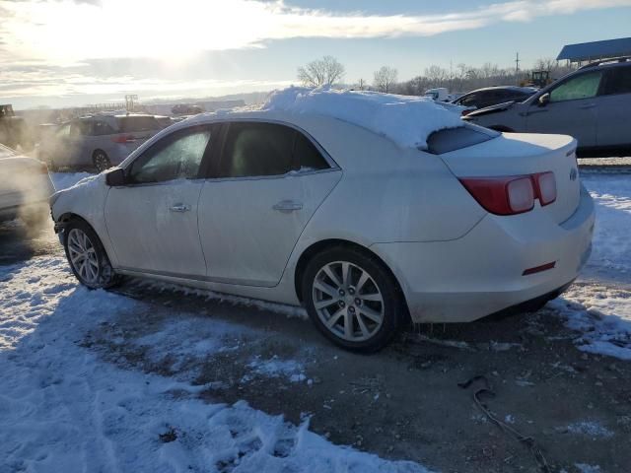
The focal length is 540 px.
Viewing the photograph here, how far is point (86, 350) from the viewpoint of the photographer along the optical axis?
4074 millimetres

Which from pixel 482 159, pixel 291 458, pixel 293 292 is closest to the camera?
pixel 291 458

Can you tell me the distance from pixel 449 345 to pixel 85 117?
1608cm

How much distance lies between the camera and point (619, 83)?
9.19 metres

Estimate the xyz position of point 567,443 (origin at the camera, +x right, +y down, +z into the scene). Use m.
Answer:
(1.23, 1.02, 2.62)

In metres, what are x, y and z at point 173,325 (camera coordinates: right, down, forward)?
(-1.17, 0.74, 4.41)

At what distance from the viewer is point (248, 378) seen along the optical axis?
3.48 meters

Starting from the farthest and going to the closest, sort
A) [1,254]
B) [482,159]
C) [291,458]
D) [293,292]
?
[1,254] > [293,292] > [482,159] > [291,458]

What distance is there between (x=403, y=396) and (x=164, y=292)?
291cm

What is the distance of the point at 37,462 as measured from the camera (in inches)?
109

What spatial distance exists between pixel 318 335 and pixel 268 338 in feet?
1.24

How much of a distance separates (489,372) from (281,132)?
2126 millimetres

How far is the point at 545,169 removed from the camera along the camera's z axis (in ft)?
10.6

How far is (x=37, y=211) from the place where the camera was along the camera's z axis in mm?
8523

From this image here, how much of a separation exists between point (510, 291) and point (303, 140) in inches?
65.8

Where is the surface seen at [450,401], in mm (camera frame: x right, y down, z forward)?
(772, 947, 3070)

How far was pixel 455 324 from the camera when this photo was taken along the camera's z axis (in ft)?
13.0

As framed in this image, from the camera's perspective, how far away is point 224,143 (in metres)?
4.13

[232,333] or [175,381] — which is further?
[232,333]

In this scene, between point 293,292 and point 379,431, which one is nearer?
point 379,431

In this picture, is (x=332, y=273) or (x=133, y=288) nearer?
(x=332, y=273)

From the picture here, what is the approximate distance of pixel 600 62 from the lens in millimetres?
9773

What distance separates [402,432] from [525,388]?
2.69 ft
